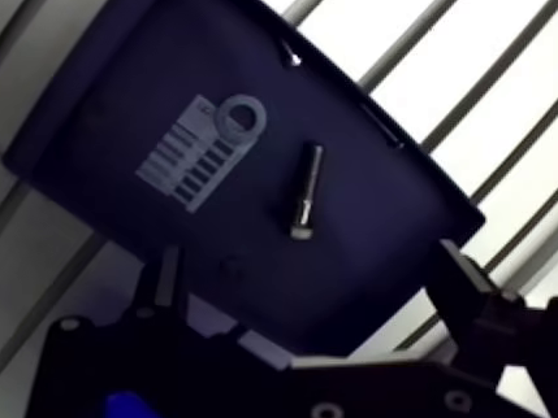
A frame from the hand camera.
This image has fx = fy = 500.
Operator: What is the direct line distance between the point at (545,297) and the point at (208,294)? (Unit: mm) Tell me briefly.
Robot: roughly 230 millimetres
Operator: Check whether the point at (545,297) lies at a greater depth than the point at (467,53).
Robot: Yes.
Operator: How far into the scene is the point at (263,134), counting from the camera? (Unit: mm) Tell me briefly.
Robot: The depth is 237 millimetres.
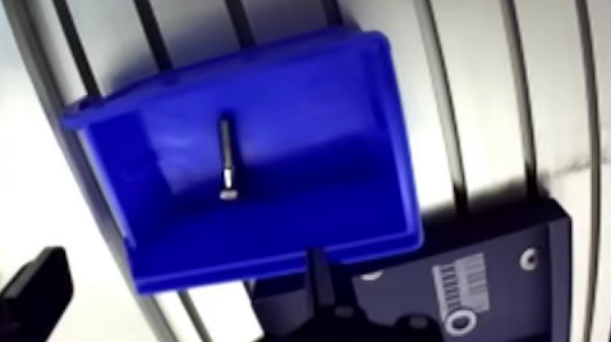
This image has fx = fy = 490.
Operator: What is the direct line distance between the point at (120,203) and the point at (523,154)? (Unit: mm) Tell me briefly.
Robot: roughly 247 millimetres
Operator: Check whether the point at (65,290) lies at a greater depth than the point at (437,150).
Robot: No.
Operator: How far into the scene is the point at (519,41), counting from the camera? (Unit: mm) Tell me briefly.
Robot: The depth is 263 millimetres.
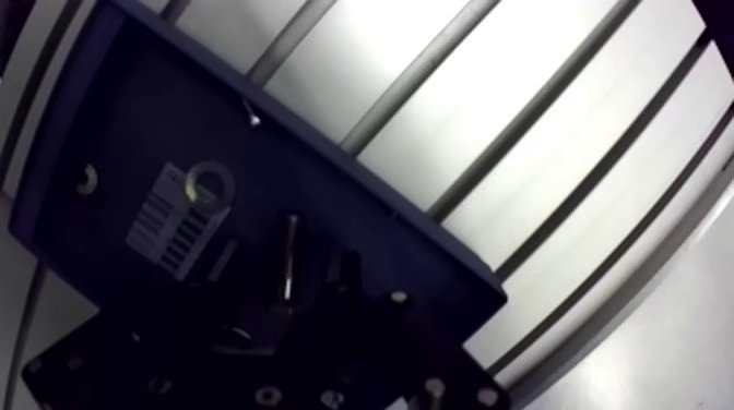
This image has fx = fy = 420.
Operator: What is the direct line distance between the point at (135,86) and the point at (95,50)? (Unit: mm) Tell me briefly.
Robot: roughly 30 millimetres
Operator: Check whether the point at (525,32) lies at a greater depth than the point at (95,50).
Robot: Yes.
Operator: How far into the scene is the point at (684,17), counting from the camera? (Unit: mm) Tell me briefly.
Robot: The depth is 152 millimetres.
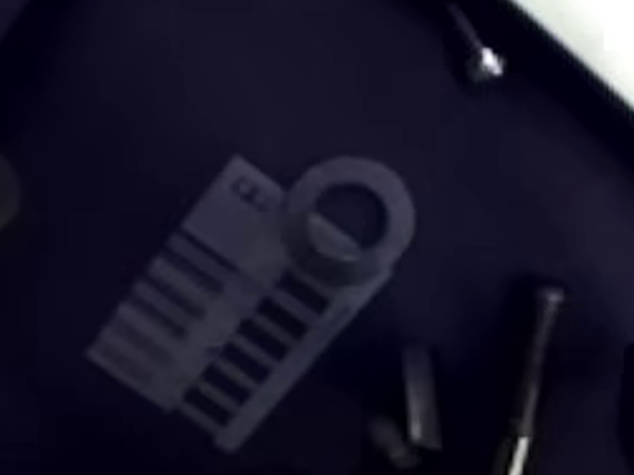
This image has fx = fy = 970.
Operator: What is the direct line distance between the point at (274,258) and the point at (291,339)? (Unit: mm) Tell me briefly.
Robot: roughly 16 millimetres
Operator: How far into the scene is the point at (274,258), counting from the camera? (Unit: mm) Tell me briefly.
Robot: The depth is 177 millimetres.
